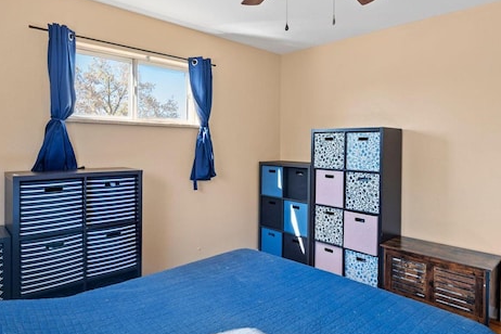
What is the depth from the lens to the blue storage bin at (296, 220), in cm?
356.8
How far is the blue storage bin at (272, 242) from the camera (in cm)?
385.2
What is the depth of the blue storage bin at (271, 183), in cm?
384.4
